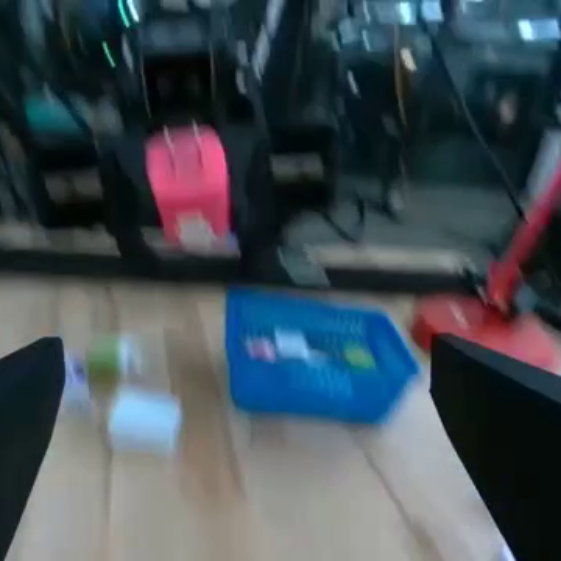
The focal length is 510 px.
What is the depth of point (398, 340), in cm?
43.1
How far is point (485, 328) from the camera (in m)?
0.55
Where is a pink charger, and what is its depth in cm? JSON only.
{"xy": [201, 218], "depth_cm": 22.1}
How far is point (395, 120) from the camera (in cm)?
461.4
